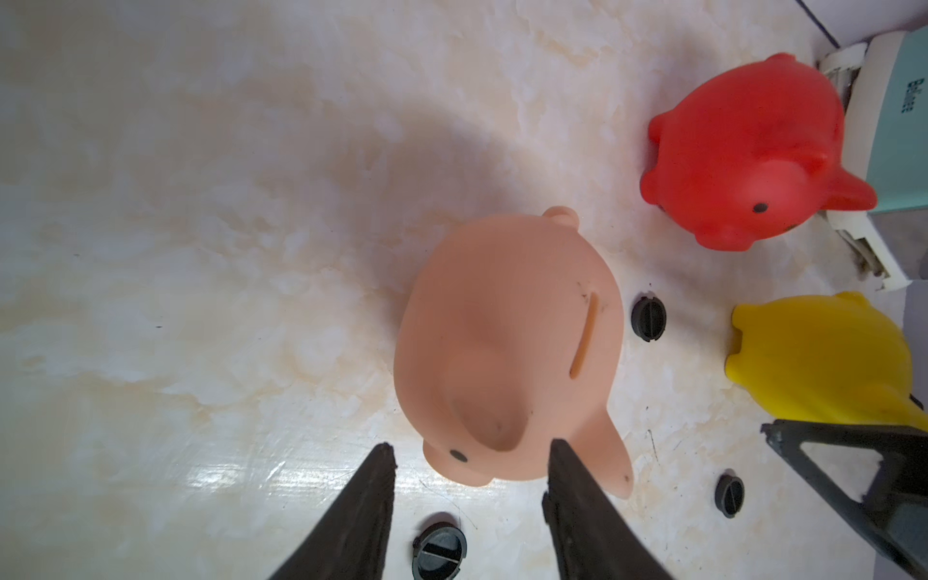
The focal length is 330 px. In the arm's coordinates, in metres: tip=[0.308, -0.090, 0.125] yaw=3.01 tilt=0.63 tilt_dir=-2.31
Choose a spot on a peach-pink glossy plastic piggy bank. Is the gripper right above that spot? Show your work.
Peach-pink glossy plastic piggy bank: pixel (514, 319)
Spot straight below the gripper: (438, 424)
Error right in the image ≈ 0.021 m
Error up in the image ≈ 0.038 m
Image right, in the arm's axes = (cos(yaw), sin(yaw)) = (cos(3.01), sin(3.01)) = (-0.991, 0.131)
Image up, in the arm's axes = (-sin(yaw), cos(yaw)) = (-0.131, -0.991)
Move = error right × image right + error up × image up = 0.021 × (-0.991, 0.131) + 0.038 × (-0.131, -0.991) = (-0.026, -0.035) m
New position = tip + move = (0.308, -0.090) + (-0.026, -0.035) = (0.282, -0.125) m
Distance to move = √((-0.026)² + (-0.035)²) = 0.044 m
Lined up (within 0.02 m)? 0.044 ≥ 0.02, so no
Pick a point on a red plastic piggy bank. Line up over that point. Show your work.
Red plastic piggy bank: pixel (746, 172)
Spot straight below the gripper: (438, 424)
Error right in the image ≈ 0.197 m
Error up in the image ≈ 0.115 m
Image right, in the arm's axes = (cos(yaw), sin(yaw)) = (cos(3.01), sin(3.01)) = (-0.991, 0.131)
Image up, in the arm's axes = (-sin(yaw), cos(yaw)) = (-0.131, -0.991)
Move = error right × image right + error up × image up = 0.197 × (-0.991, 0.131) + 0.115 × (-0.131, -0.991) = (-0.210, -0.088) m
New position = tip + move = (0.308, -0.090) + (-0.210, -0.088) = (0.098, -0.178) m
Distance to move = √((-0.210)² + (-0.088)²) = 0.228 m
Lined up before the move (within 0.02 m)? 0.228 ≥ 0.02, so no
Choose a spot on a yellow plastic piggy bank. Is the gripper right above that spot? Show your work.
Yellow plastic piggy bank: pixel (823, 361)
Spot straight below the gripper: (438, 424)
Error right in the image ≈ 0.321 m
Error up in the image ≈ -0.007 m (measured parallel to the ground, though from here the point appears above the landing spot)
Image right, in the arm's axes = (cos(yaw), sin(yaw)) = (cos(3.01), sin(3.01)) = (-0.991, 0.131)
Image up, in the arm's axes = (-sin(yaw), cos(yaw)) = (-0.131, -0.991)
Move = error right × image right + error up × image up = 0.321 × (-0.991, 0.131) + (-0.007) × (-0.131, -0.991) = (-0.317, 0.049) m
New position = tip + move = (0.308, -0.090) + (-0.317, 0.049) = (-0.009, -0.041) m
Distance to move = √((-0.317)² + 0.049²) = 0.321 m
Lined up (within 0.02 m)? 0.321 ≥ 0.02, so no
